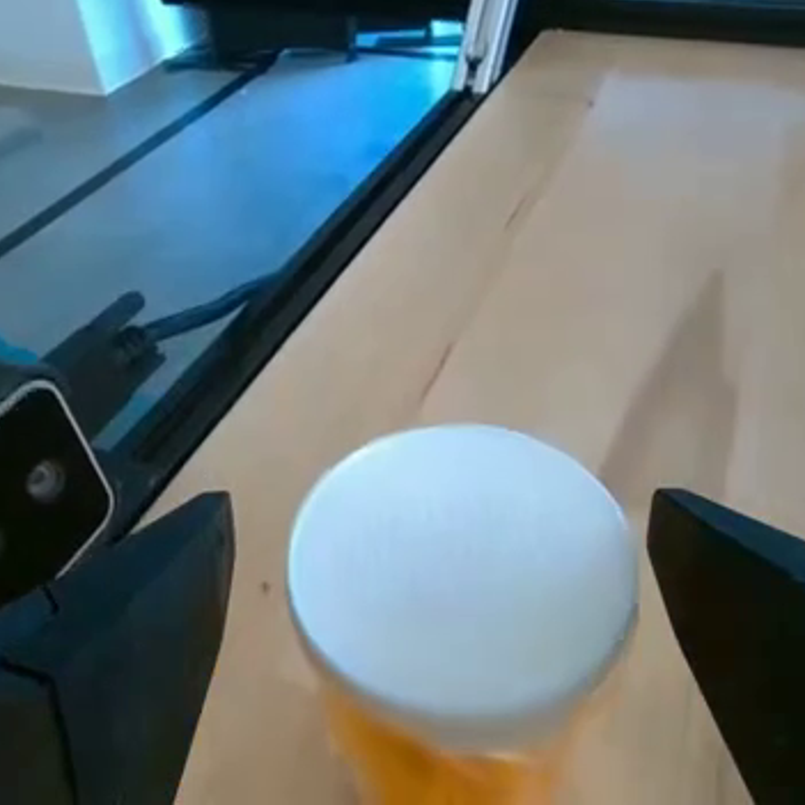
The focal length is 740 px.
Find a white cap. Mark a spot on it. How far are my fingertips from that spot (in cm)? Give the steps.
Where the fingertips would meet: at (452, 519), depth ≈ 10.9 cm
White cap: at (462, 574), depth ≈ 9.4 cm
Ahead = object depth - fingertip depth = 9.4 - 10.9 = -1.5 cm
Right of the fingertips ≈ 0.0 cm
Down from the fingertips ≈ 0.4 cm
Straight-line distance = sqrt(ahead^2 + right^2 + down^2) = sqrt((-1.5)^2 + 0.0^2 + 0.4^2) = 1.6 cm
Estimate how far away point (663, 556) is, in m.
0.102
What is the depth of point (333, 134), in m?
2.270
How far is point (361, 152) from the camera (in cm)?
216.1
